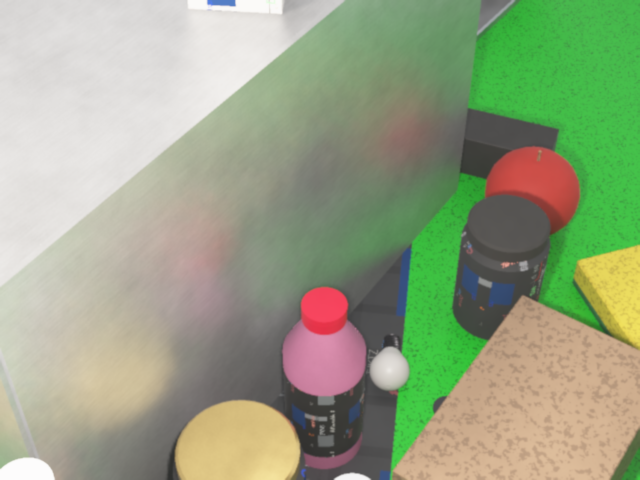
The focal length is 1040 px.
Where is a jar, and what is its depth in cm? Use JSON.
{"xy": [499, 261], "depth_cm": 78.2}
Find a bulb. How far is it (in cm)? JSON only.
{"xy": [389, 365], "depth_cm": 79.7}
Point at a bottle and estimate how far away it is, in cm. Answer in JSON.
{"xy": [325, 380], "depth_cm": 69.1}
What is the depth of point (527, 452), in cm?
68.9
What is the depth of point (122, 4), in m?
0.637
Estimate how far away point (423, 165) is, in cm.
87.4
